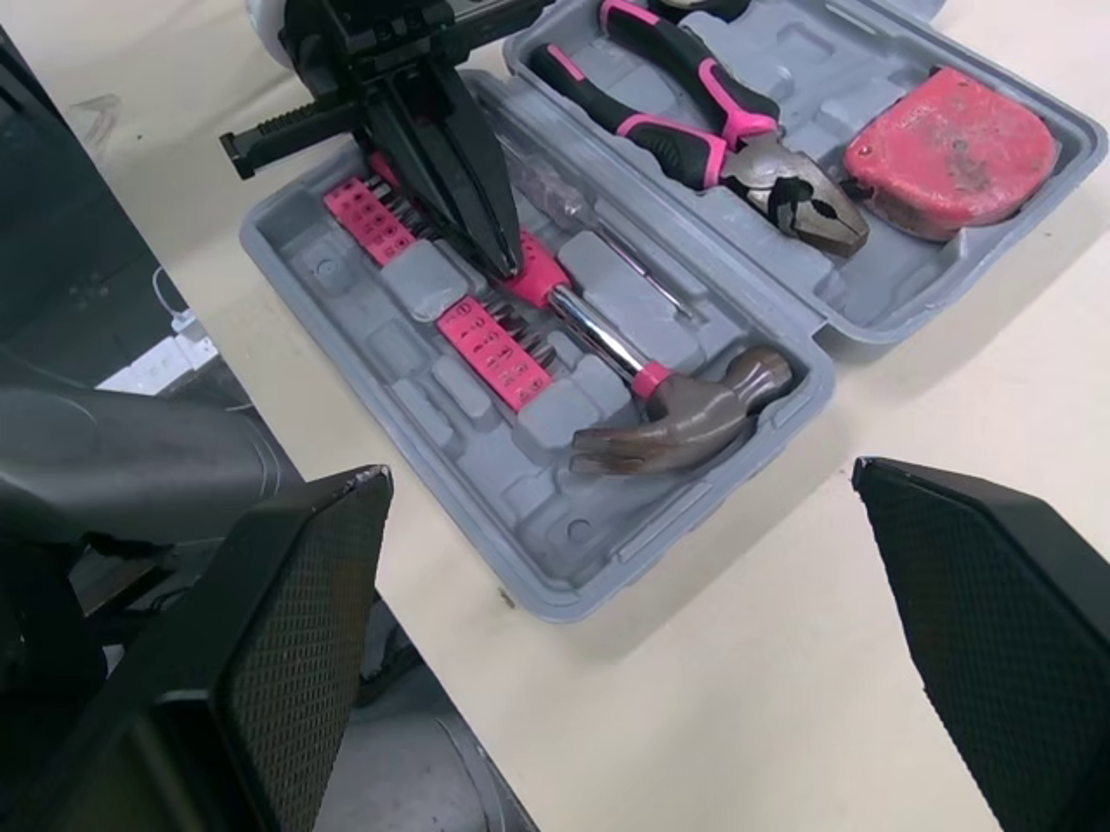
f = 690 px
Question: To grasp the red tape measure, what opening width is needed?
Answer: 5.9 centimetres

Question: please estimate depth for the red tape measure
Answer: 22.9 centimetres

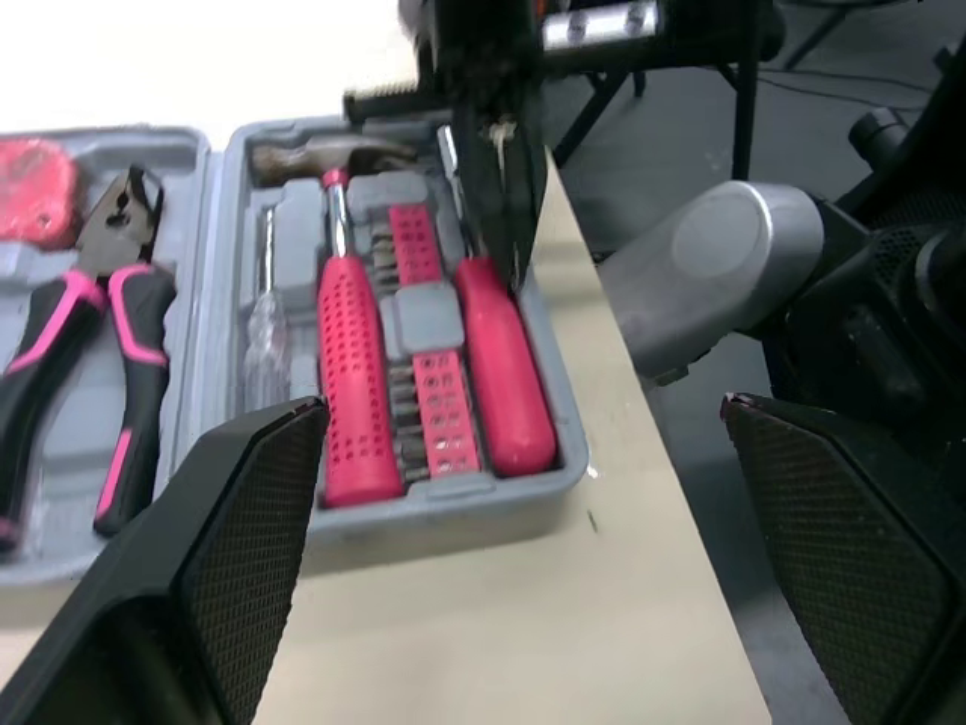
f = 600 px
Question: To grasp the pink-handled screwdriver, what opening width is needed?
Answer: 2.2 centimetres

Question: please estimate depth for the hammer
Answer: 20.5 centimetres

